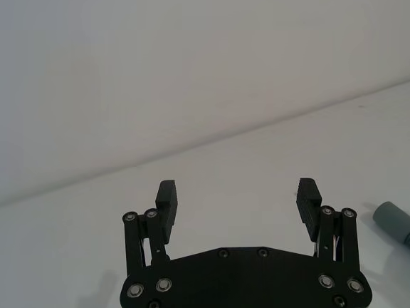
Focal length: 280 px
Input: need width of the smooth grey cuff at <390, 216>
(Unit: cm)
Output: 2.6 centimetres wide.
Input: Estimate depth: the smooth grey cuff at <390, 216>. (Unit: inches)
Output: That's 11.1 inches.
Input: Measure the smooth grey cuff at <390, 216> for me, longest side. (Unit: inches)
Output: About 1.5 inches, I think.
